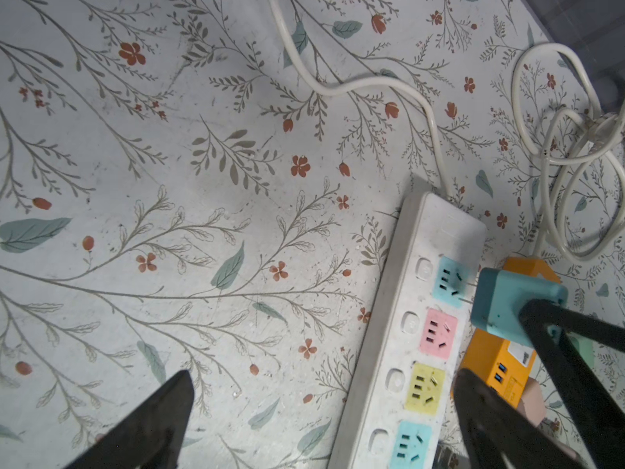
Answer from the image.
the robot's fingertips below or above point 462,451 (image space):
Above
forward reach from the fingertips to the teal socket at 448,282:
0.12 meters
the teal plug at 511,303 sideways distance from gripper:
Right by 0.13 meters
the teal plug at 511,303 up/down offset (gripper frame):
Down by 0.03 meters
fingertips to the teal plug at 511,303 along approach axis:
0.07 meters
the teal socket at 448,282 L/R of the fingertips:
Right
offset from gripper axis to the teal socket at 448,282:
Right by 0.11 meters, down by 0.05 meters
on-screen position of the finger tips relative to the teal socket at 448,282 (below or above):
Below
